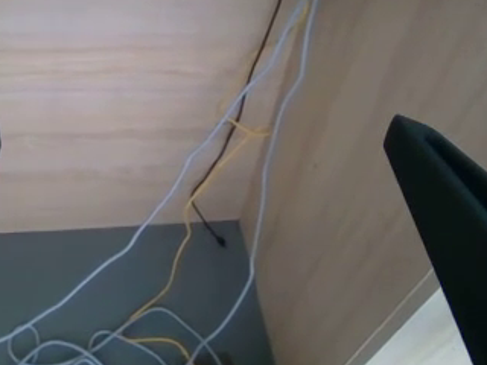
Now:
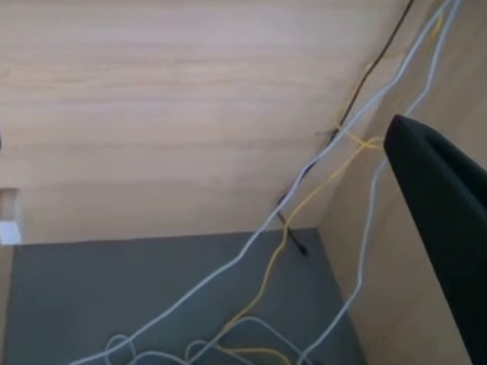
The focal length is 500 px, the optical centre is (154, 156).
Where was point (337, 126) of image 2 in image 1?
[236, 117]
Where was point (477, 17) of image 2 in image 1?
[334, 3]
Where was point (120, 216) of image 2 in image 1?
[34, 206]
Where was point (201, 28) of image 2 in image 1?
[72, 16]
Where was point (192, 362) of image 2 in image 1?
[94, 352]
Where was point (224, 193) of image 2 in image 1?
[135, 184]
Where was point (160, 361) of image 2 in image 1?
[62, 350]
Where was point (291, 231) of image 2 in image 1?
[208, 224]
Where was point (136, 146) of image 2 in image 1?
[33, 135]
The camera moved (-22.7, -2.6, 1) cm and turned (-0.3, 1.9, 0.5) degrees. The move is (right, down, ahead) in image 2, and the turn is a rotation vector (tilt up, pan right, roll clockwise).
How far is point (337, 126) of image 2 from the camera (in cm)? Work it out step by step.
Match in image 1: (236, 117)
Lens distortion: small
Corrected for the turn = (236, 117) rotated by (0.3, -1.9, -0.5) degrees = (219, 114)
Disparity in x = 219 - 337 = -118 px
Pixels from centre = 219 - 154 = 65 px
Depth = (focal length × move right - pixels from centre × move ahead) / disparity = (500 × (-22.7) - 65 × 1) / (-118) = (-11350 - 65) / (-118) = -11415 / (-118) = 96.7 cm
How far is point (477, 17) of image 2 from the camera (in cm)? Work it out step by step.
Match in image 1: (334, 3)
Lens distortion: too large to triangulate
Estimated depth ≈ 69.2 cm
